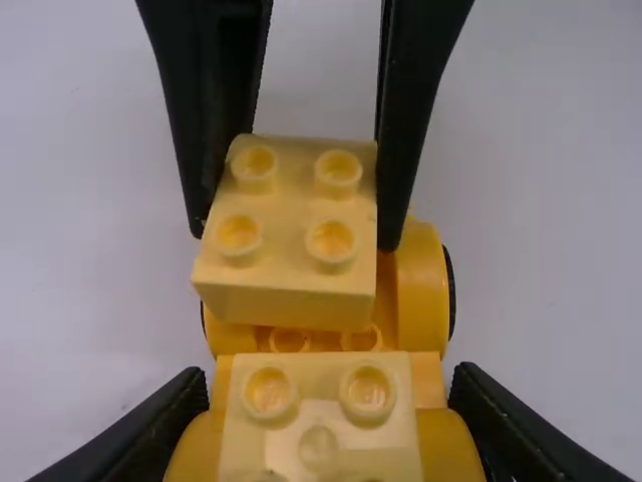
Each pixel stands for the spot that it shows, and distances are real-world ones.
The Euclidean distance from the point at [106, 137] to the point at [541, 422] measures 18.3 centimetres.
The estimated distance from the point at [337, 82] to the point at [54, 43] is 16.3 centimetres.
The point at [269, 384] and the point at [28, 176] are 15.2 centimetres apart.
